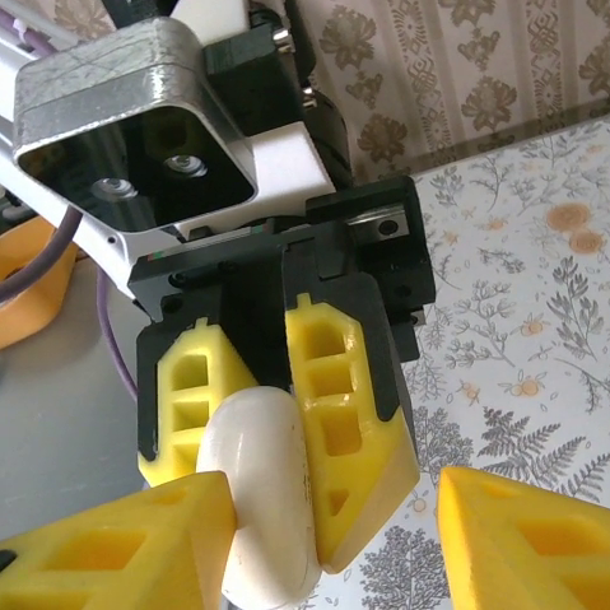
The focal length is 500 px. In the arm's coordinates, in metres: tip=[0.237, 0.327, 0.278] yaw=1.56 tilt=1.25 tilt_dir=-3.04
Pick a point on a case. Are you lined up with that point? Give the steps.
Case: at (260, 494)
Going straight down, the gripper lands at: (366, 533)
Error right in the picture ≈ -0.016 m
Error up in the picture ≈ 0.002 m
Picture right, in the arm's axes = (cos(yaw), sin(yaw)) = (cos(1.56), sin(1.56)) = (0.011, 1.000)
Picture up, in the arm's axes = (-sin(yaw), cos(yaw)) = (-1.000, 0.011)
Move = error right × picture right + error up × picture up = -0.016 × (0.011, 1.000) + 0.002 × (-1.000, 0.011) = (-0.002, -0.016) m
New position = tip + move = (0.237, 0.327) + (-0.002, -0.016) = (0.235, 0.311) m
Distance to move = √((-0.002)² + (-0.016)²) = 0.016 m
Lined up (within 0.02 m)? 0.016 < 0.02, so yes
